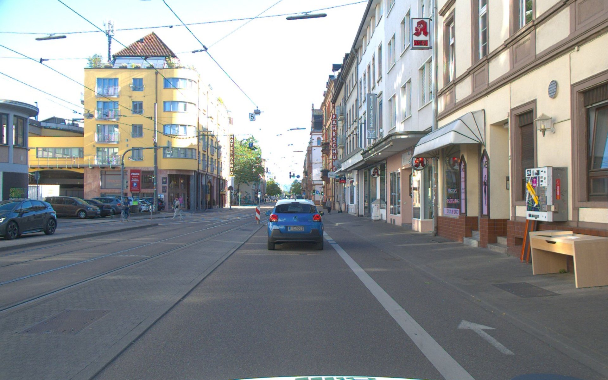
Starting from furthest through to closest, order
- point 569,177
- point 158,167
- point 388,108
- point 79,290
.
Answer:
1. point 158,167
2. point 388,108
3. point 569,177
4. point 79,290

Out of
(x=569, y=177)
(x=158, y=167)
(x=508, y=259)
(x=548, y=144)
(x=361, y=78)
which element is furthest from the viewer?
(x=158, y=167)

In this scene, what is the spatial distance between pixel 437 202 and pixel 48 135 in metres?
63.7

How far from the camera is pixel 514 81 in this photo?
488 inches

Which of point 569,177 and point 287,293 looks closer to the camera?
point 287,293

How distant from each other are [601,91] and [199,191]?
211ft

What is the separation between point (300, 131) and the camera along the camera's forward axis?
173 feet

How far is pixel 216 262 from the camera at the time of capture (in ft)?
40.1

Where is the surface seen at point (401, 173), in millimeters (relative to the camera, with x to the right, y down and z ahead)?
(4592, -628, 25301)

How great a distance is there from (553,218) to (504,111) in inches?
155

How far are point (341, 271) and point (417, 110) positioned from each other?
13.0 meters

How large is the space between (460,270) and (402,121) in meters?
15.3

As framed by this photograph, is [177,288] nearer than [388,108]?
Yes

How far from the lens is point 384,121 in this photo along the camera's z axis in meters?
30.1

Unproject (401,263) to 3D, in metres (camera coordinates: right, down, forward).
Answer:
(2.22, 1.76, 12.34)

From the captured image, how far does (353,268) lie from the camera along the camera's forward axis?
1139 centimetres

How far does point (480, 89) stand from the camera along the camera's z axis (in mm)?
14634

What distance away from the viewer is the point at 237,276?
10106 mm

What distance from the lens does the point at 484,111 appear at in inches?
563

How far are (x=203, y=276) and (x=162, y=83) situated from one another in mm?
57453

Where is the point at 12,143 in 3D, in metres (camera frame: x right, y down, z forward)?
(-16.50, -2.33, 28.49)

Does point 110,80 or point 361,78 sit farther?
point 110,80

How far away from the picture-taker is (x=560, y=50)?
10.2 meters
